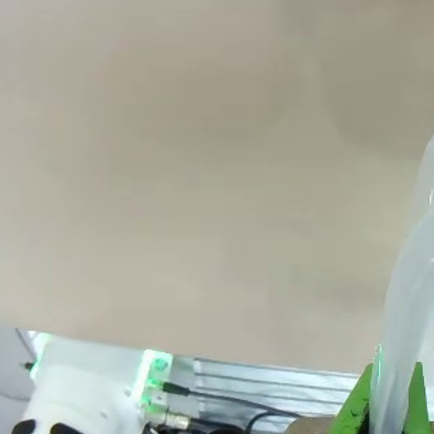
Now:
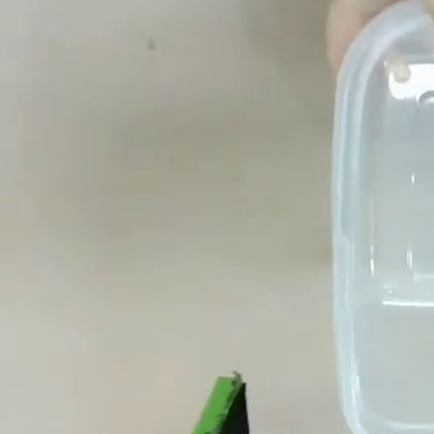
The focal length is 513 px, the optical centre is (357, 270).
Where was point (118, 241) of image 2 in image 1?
[97, 24]
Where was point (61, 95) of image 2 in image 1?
out of view
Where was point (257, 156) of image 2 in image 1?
out of view
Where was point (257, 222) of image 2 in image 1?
[293, 13]
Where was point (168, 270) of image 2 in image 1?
[158, 71]
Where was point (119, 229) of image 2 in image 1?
[101, 8]
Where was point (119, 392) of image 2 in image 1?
[76, 241]
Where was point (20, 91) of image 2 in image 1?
out of view
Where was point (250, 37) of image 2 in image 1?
out of view
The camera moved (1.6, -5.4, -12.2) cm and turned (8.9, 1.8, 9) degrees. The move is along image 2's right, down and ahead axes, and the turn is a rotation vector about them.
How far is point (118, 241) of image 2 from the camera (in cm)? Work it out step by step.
In image 1: (97, 24)
Lens distortion: too large to triangulate
Depth by eye ~ 38.4 cm
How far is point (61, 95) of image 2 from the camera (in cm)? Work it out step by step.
In image 1: out of view, so can't triangulate
Depth by eye ~ 32.2 cm
